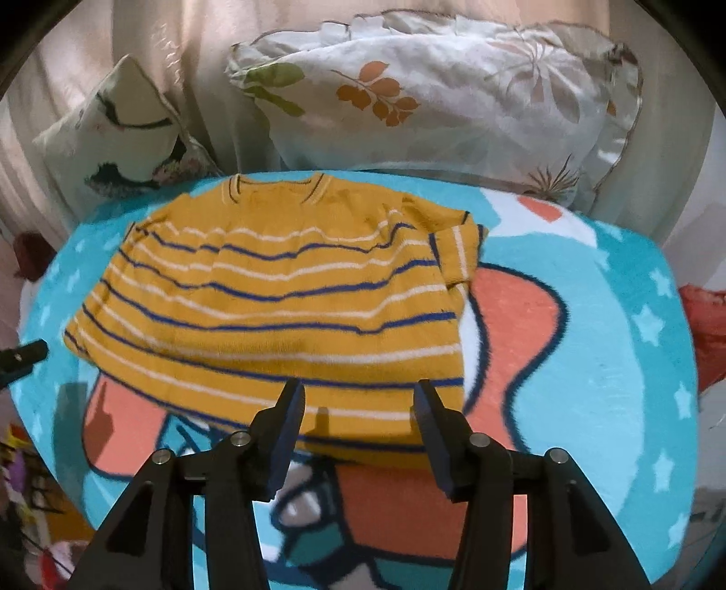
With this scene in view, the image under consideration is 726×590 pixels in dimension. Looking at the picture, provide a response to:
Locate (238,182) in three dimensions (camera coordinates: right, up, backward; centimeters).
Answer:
(-15.6, 16.8, -31.3)

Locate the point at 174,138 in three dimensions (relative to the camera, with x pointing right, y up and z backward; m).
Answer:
(-0.271, 0.254, -0.283)

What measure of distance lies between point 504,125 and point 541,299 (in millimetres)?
179

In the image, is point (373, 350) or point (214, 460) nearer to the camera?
point (214, 460)

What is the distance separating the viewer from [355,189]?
27.3cm

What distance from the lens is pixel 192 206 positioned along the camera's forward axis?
289 mm

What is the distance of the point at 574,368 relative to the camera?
173 mm

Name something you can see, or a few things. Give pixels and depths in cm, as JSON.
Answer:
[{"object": "shirt", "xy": [282, 300], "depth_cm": 19.7}]

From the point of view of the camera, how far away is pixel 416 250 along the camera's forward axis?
0.193 m

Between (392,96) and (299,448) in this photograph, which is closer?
(299,448)

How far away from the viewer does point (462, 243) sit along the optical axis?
20.3 cm

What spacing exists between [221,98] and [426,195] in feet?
1.055

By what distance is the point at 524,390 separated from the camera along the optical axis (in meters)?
0.174

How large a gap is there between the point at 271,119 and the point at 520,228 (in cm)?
32.3

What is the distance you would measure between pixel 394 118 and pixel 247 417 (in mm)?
303

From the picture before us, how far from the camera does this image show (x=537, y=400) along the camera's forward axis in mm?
168

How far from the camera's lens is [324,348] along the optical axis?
0.168 metres
